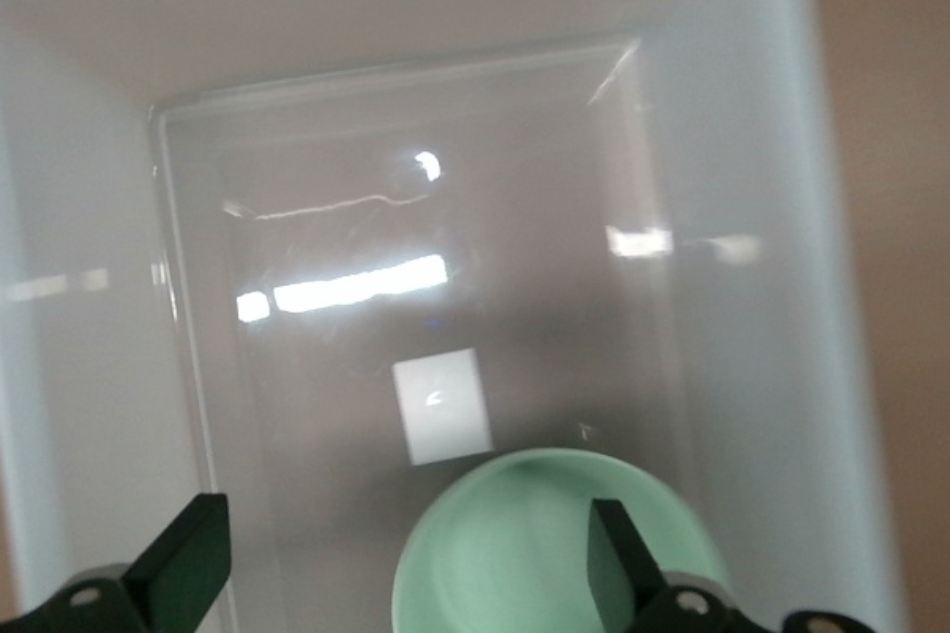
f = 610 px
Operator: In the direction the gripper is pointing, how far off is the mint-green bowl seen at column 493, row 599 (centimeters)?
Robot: 9.9 cm
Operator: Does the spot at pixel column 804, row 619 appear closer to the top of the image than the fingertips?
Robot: no
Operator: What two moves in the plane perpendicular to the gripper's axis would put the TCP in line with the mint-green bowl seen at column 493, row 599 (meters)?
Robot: 0.029 m right, then 0.078 m down
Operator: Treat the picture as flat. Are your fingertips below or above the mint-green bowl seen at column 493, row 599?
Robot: above
